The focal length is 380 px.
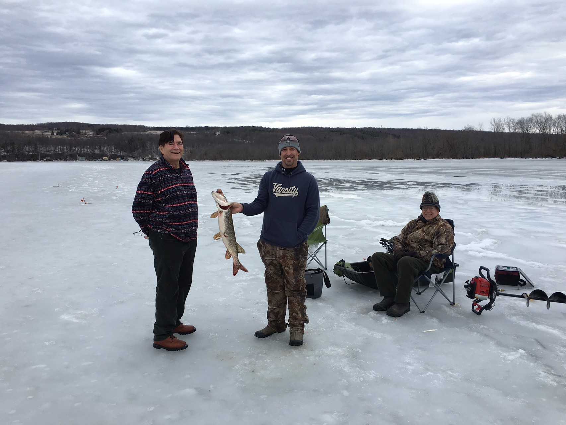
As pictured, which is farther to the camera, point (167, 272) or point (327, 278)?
point (327, 278)

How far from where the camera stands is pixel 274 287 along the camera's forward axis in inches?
140

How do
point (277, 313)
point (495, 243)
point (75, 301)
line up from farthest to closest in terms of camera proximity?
1. point (495, 243)
2. point (75, 301)
3. point (277, 313)

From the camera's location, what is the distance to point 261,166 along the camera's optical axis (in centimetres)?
4275

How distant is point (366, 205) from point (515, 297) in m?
7.16

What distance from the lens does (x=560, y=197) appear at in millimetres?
13562

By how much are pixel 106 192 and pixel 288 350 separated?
1491cm

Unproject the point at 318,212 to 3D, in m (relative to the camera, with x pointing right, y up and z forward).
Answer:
(0.32, 0.00, 3.45)

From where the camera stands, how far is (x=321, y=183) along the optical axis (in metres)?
20.7

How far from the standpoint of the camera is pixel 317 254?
6.49 meters

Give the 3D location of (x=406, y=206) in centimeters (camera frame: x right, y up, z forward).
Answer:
(371, 17, 1151)

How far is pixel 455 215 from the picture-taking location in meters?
9.89

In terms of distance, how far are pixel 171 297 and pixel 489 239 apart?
20.6 feet

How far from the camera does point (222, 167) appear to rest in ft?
143

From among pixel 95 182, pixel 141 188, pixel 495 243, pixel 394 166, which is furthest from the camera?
pixel 394 166

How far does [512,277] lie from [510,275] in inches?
1.1

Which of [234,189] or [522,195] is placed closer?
[522,195]

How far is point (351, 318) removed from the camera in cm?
410

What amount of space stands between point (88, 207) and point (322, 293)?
9.33 metres

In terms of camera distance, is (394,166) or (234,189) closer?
(234,189)

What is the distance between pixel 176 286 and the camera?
3359 mm

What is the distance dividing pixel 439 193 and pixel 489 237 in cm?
837

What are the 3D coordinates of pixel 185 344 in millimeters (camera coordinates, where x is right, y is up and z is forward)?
(-875, -1183, 3447)
